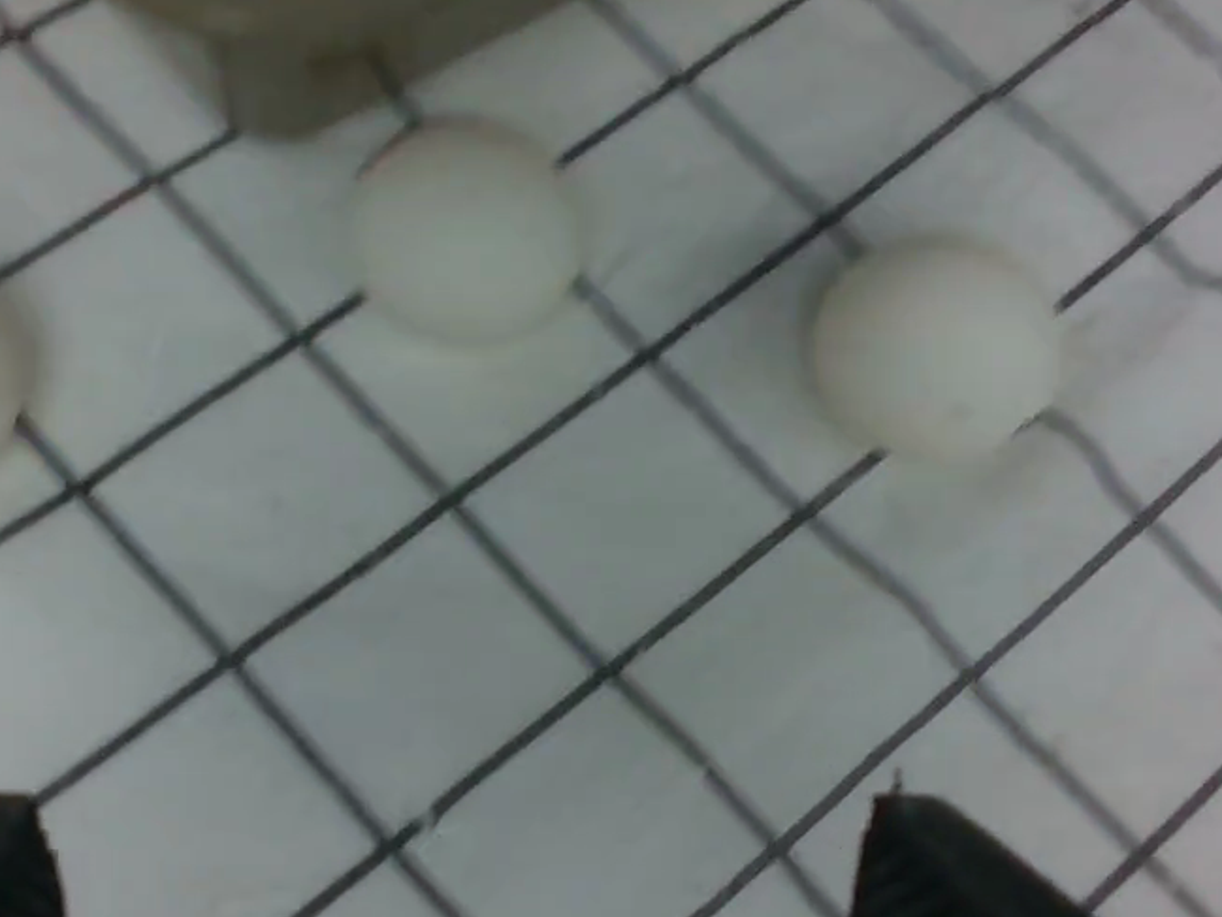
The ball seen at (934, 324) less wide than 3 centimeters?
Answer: No
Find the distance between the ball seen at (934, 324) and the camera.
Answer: 288 millimeters
